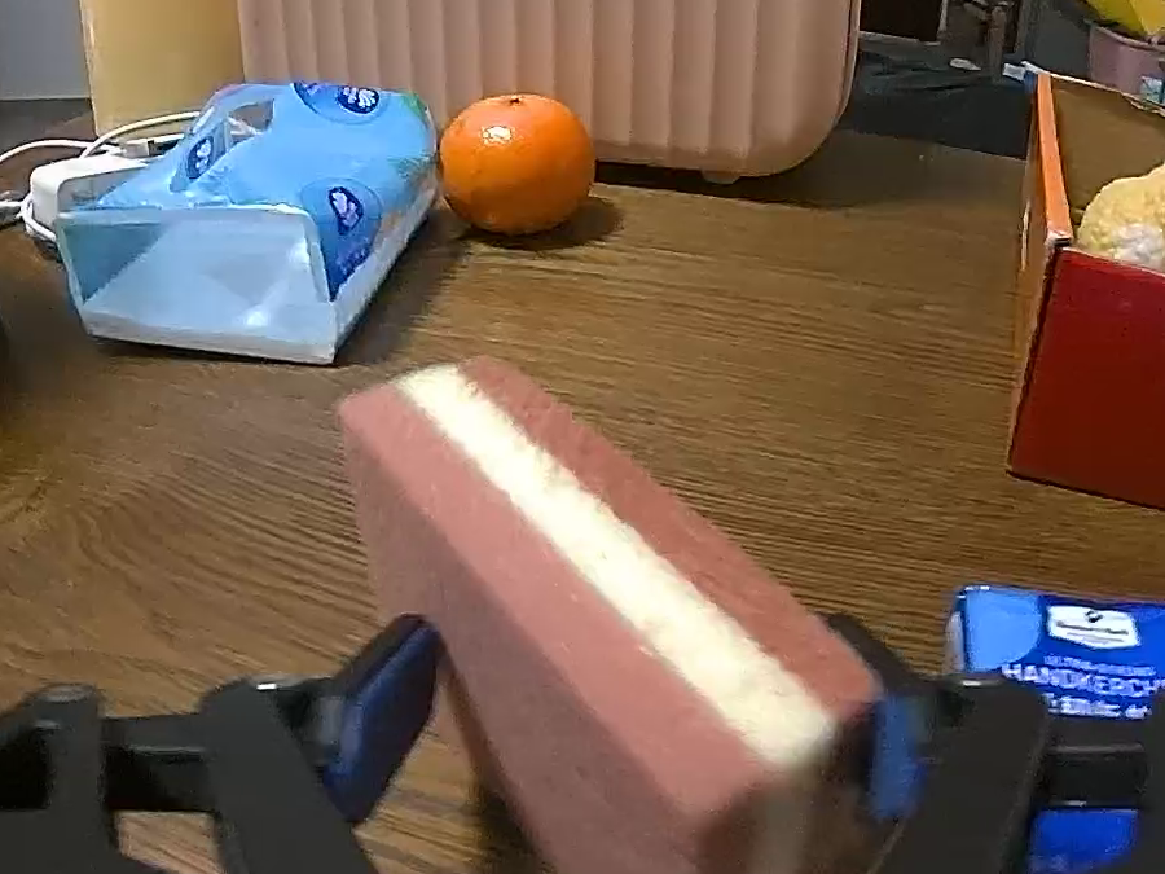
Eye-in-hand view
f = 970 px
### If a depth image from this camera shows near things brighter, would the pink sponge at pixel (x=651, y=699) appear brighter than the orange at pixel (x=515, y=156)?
yes

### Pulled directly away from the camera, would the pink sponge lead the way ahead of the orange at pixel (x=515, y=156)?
no

